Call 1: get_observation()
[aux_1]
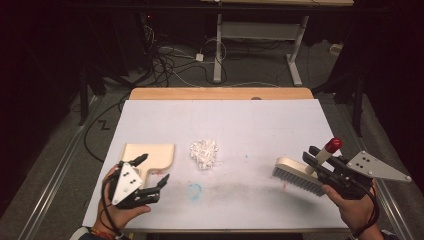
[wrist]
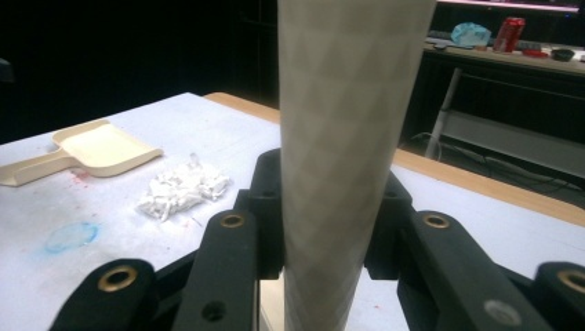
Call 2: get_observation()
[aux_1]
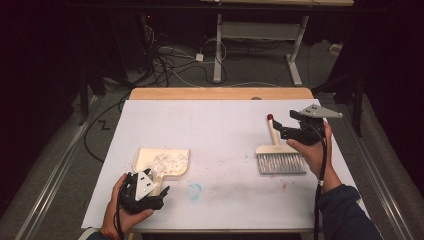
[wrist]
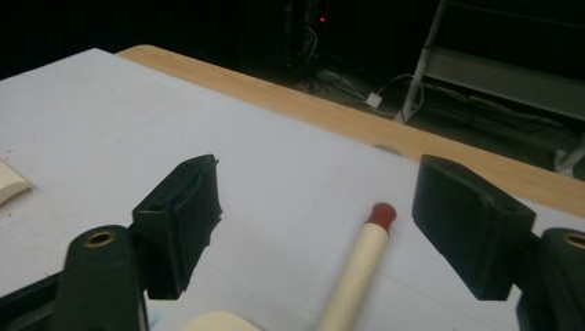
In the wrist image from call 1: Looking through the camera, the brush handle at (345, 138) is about 54 mm away.
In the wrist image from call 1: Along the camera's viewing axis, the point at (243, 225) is 73 mm out.
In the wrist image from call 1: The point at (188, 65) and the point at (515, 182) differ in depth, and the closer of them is the point at (188, 65).
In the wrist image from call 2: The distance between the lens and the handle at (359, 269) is 218 mm.
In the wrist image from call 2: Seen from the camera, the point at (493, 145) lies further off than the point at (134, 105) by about 1066 mm.
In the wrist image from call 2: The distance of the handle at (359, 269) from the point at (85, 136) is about 344 mm.
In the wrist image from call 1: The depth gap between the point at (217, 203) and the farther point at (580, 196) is 1182 mm.
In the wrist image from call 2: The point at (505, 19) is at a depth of 1202 mm.
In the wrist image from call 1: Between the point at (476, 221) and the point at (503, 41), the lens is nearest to the point at (476, 221).
